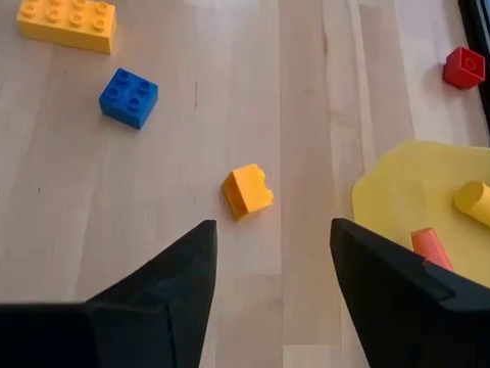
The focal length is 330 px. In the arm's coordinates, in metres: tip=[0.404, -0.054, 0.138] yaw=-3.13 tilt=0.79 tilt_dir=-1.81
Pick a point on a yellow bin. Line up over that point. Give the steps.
Yellow bin: pixel (445, 194)
Going straight down, the gripper lands at: (207, 283)
Offset right in the picture ≈ 0.220 m
Offset up in the picture ≈ 0.085 m
Picture right, in the arm's axes = (cos(yaw), sin(yaw)) = (cos(-3.13), sin(-3.13)) = (-1.000, -0.012)
Picture up, in the arm's axes = (-sin(yaw), cos(yaw)) = (0.012, -1.000)
Move = offset right · picture right + offset up · picture up = 0.220 · (-1.000, -0.012) + 0.085 · (0.012, -1.000) = (-0.219, -0.088) m
New position = tip + move = (0.404, -0.054) + (-0.219, -0.088) = (0.185, -0.142) m
Distance to move = √((-0.219)² + (-0.088)²) = 0.236 m
Lined up to begin with (within 0.02 m)? 0.236 ≥ 0.02, so no
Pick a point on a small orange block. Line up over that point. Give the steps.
Small orange block: pixel (248, 191)
Going straight down, the gripper lands at: (207, 283)
Offset right in the picture ≈ 0.021 m
Offset up in the picture ≈ 0.059 m
Picture right, in the arm's axes = (cos(yaw), sin(yaw)) = (cos(-3.13), sin(-3.13)) = (-1.000, -0.012)
Picture up, in the arm's axes = (-sin(yaw), cos(yaw)) = (0.012, -1.000)
Move = offset right · picture right + offset up · picture up = 0.021 · (-1.000, -0.012) + 0.059 · (0.012, -1.000) = (-0.020, -0.059) m
New position = tip + move = (0.404, -0.054) + (-0.020, -0.059) = (0.384, -0.113) m
Distance to move = √((-0.020)² + (-0.059)²) = 0.062 m
Lined up to begin with (within 0.02 m)? 0.062 ≥ 0.02, so no
